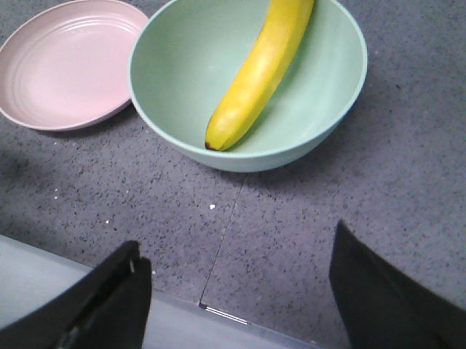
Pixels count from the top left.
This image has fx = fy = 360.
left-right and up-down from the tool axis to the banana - right by 0.022 m and up by 0.032 m
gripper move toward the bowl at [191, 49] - left by 0.045 m, up by 0.054 m and forward by 0.291 m
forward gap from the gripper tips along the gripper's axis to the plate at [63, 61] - 0.362 m
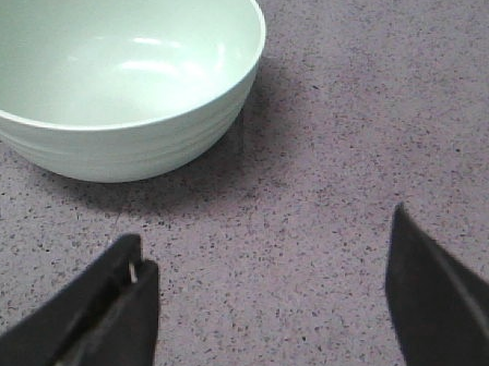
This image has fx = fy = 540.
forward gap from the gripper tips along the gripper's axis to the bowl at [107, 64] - 0.330 m
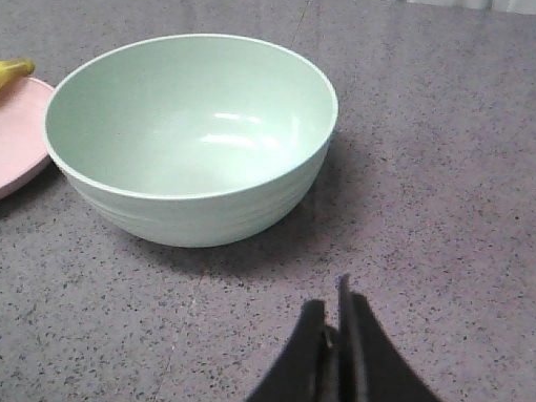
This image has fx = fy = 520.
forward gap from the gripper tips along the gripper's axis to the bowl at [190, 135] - 0.344 m
